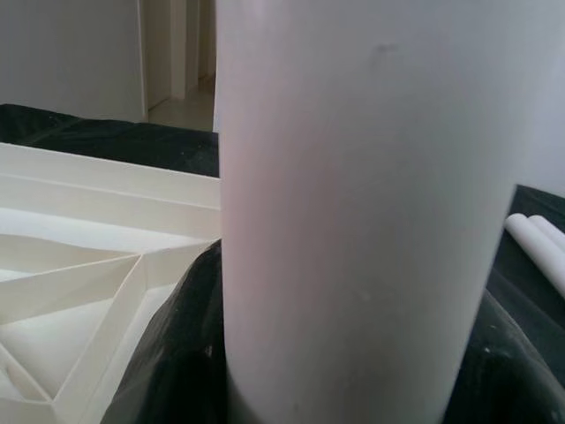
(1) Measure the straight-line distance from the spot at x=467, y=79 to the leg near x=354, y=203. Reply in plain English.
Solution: ~2.2 cm
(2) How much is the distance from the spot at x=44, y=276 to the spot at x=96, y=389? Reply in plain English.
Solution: They're about 8.8 cm apart.
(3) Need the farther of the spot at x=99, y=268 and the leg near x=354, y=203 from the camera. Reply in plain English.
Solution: The spot at x=99, y=268 is more distant.
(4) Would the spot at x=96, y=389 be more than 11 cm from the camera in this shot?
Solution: yep
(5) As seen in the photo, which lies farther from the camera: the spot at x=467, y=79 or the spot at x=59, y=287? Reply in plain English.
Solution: The spot at x=59, y=287 is the farther one.
